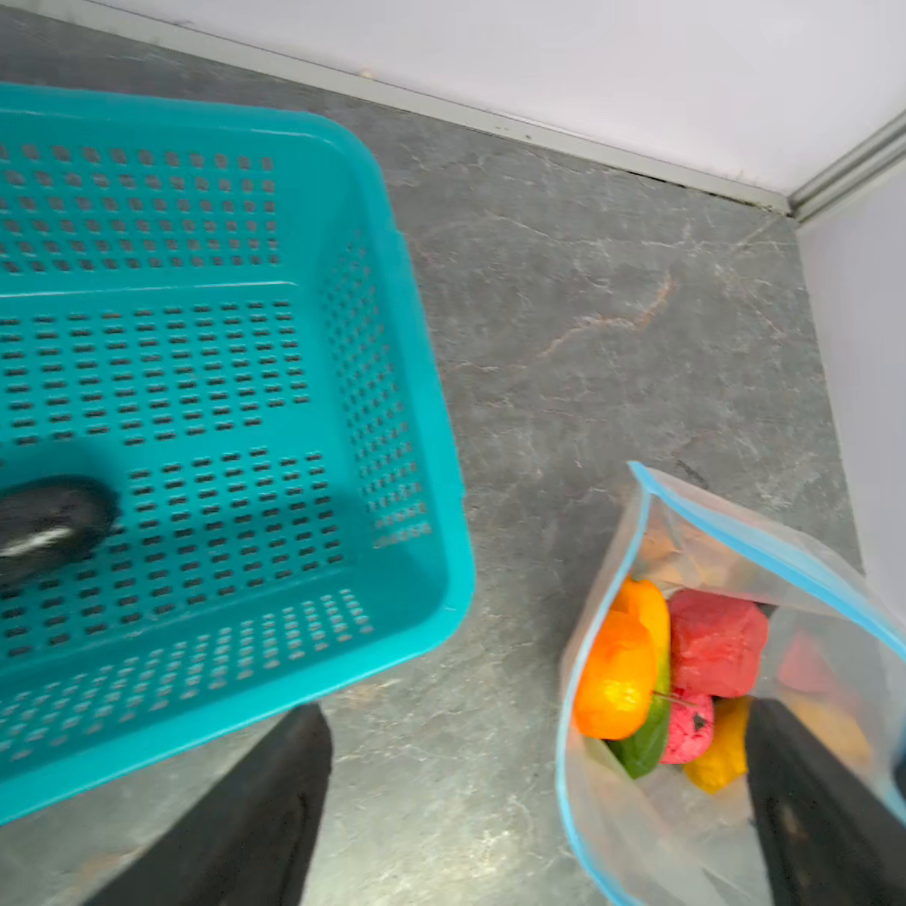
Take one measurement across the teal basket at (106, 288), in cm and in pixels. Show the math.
Actual size ~ 26.6 cm
Edges: (133, 97), (133, 768)
Size in pixels = 768 - 97 = 671 px
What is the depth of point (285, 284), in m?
0.341
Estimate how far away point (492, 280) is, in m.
0.419
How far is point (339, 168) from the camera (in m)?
0.273
